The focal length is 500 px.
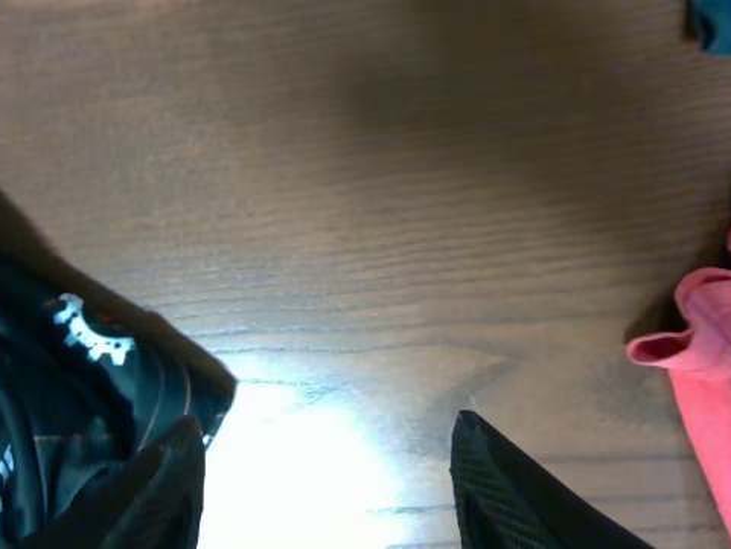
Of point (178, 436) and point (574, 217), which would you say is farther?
point (574, 217)

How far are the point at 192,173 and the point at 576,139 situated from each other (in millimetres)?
176

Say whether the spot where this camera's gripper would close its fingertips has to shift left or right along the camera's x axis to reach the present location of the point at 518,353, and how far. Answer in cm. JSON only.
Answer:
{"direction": "right", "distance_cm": 7.9}

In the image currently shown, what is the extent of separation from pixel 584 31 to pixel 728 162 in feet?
0.300

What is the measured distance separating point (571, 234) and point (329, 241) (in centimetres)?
11.3

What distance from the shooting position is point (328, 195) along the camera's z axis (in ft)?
0.737

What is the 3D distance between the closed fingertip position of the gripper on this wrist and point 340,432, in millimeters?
143

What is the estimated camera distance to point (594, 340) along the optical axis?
24.2cm

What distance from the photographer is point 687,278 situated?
9.46 inches

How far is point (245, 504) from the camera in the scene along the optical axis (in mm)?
230

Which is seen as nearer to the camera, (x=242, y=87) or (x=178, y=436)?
(x=178, y=436)

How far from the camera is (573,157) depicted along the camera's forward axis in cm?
23.5

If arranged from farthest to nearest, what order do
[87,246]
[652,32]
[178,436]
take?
[652,32] → [87,246] → [178,436]

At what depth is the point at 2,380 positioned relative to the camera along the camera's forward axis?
0.598 ft

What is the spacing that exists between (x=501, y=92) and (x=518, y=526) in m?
0.207

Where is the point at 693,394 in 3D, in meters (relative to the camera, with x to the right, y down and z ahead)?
(0.149, 0.055, 0.237)

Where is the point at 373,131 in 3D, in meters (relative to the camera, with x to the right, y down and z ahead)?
(0.003, -0.065, 0.225)

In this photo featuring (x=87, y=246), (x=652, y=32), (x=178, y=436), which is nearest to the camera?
(x=178, y=436)

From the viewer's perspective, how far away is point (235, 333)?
0.224 metres

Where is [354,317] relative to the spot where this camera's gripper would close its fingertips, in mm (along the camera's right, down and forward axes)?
(2, -14, 135)

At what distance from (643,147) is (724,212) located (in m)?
0.050

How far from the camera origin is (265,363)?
22.6 centimetres

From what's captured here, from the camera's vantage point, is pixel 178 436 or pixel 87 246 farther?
pixel 87 246

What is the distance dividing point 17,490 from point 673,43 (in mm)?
341

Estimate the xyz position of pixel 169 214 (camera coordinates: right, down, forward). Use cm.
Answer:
(-8.9, -2.7, 21.8)

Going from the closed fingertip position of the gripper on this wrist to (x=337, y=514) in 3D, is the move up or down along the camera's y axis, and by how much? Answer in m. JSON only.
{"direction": "down", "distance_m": 0.080}

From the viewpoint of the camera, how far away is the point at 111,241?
0.216 meters
